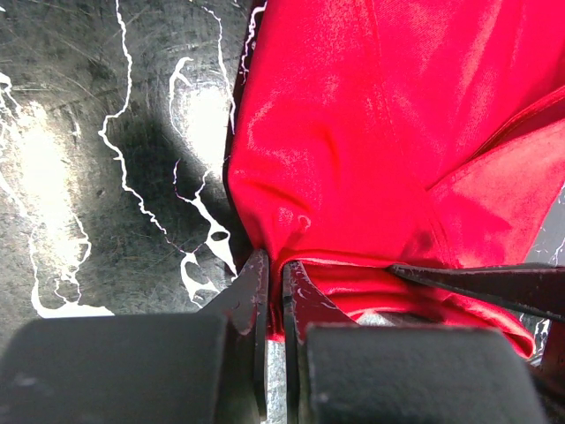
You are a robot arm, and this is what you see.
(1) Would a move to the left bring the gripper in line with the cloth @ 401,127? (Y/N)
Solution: N
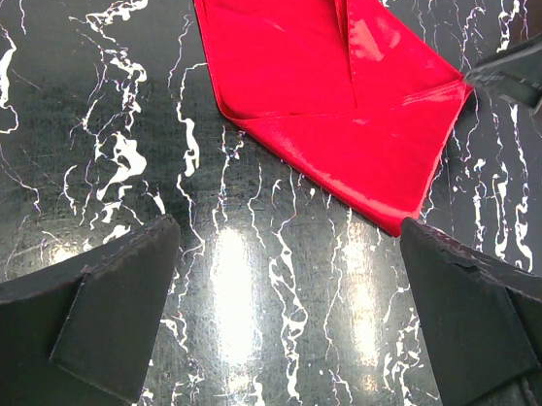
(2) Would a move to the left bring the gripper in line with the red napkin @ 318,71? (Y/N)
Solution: N
